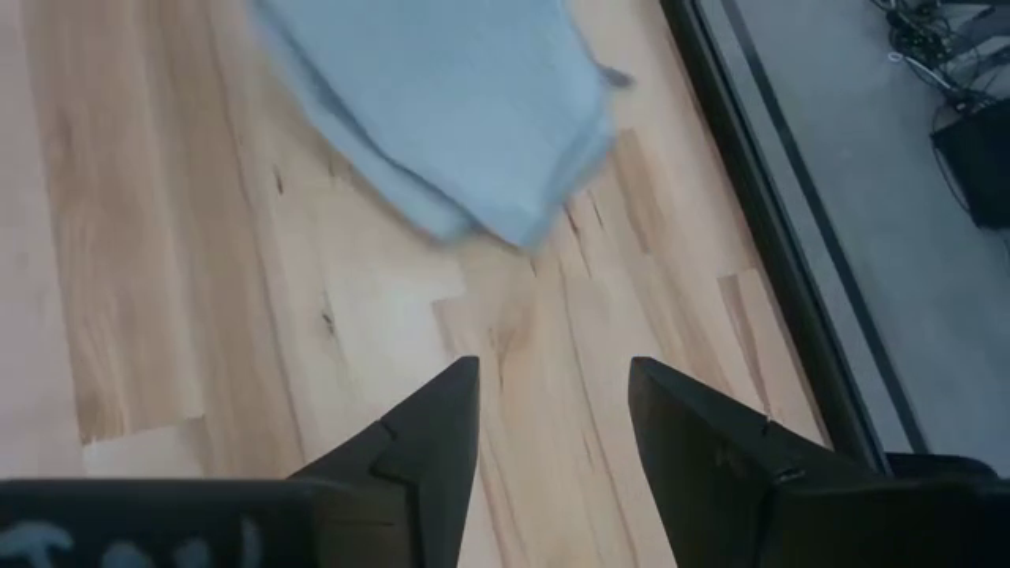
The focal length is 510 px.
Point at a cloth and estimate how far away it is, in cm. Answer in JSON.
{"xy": [450, 87], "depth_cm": 31.2}
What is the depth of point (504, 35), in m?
0.337
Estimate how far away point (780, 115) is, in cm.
186.7
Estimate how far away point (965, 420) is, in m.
1.736
